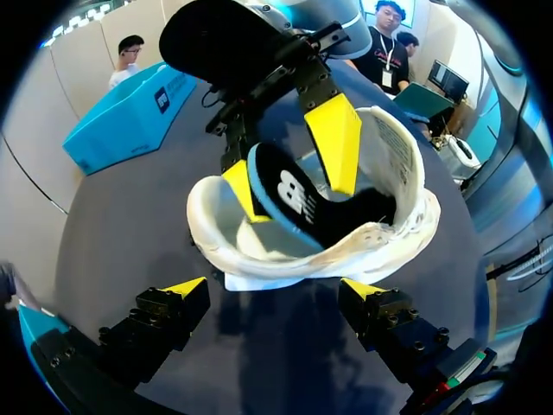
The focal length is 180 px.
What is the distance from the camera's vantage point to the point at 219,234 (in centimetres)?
11.1

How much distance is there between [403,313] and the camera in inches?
2.08

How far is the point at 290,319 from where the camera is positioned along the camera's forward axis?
0.557 feet

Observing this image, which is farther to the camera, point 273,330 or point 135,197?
point 135,197

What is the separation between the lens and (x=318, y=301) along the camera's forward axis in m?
0.178

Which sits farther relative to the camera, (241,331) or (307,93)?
(241,331)

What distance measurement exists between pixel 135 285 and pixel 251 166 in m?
0.237

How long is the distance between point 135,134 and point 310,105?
363 millimetres

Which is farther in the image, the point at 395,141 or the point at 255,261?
the point at 255,261

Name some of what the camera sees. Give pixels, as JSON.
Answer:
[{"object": "shoe", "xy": [260, 254]}]

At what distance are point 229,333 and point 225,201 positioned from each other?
14.4cm

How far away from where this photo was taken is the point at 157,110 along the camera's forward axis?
0.289m

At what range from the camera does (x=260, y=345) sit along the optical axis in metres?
0.156

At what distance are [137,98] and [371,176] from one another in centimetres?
38.4

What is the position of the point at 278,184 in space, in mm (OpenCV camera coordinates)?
(2, -15, 103)

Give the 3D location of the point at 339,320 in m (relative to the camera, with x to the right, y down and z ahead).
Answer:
(0.070, 0.119, 0.166)

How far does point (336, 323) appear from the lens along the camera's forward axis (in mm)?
164

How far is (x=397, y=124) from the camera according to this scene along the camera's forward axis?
2.70 inches
